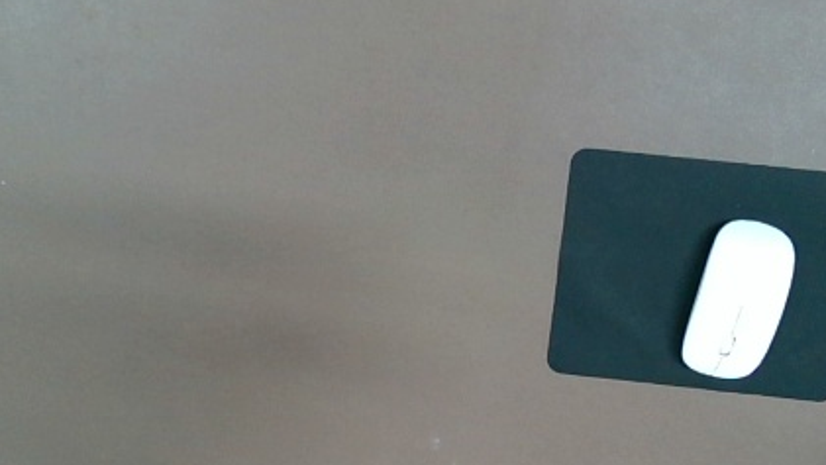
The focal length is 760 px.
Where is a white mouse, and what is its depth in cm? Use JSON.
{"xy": [744, 289], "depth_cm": 51.2}
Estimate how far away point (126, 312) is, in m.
0.574
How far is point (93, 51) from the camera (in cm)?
54.1
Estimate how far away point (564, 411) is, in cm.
56.1
